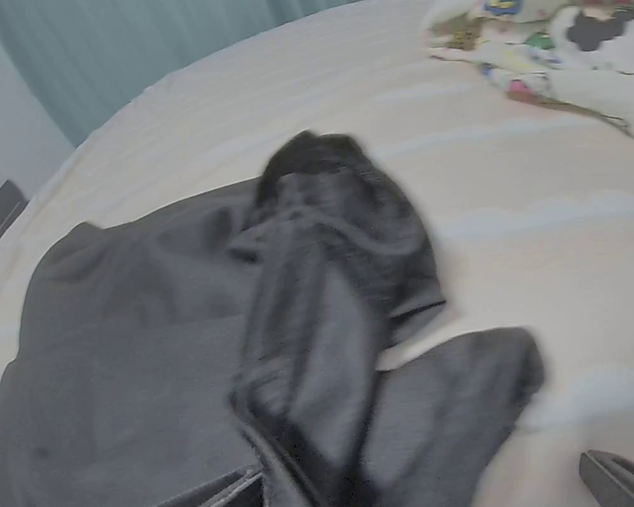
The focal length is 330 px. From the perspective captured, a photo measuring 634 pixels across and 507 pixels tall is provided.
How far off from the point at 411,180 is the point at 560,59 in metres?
0.134

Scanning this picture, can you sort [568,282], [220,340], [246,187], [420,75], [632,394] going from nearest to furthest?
1. [632,394]
2. [568,282]
3. [220,340]
4. [246,187]
5. [420,75]

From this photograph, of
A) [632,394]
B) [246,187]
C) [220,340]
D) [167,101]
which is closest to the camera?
[632,394]

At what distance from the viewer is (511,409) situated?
74 mm

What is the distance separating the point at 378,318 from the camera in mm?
102

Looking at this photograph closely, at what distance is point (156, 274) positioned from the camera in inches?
6.75

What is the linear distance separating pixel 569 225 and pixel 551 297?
0.038 m

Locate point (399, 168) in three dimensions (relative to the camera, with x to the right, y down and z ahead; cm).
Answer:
(4.3, -4.7, 17.7)

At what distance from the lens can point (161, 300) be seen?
16.1 cm

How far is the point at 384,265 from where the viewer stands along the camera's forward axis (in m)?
0.110

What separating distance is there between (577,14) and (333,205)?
217 millimetres

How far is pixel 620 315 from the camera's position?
76 millimetres

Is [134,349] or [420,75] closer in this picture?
[134,349]

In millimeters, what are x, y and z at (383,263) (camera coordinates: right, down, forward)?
(22, 3, 110)

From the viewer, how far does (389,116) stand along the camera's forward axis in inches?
8.87

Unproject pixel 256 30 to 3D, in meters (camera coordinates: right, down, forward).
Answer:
(-0.327, -1.008, 1.422)

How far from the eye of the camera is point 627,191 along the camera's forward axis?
0.342 feet

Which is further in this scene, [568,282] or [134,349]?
[134,349]

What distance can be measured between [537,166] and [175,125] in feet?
1.624

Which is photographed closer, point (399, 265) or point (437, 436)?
point (437, 436)

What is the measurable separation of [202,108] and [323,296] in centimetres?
47.7

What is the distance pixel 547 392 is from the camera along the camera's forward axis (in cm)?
7.4

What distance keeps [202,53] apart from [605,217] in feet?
6.308
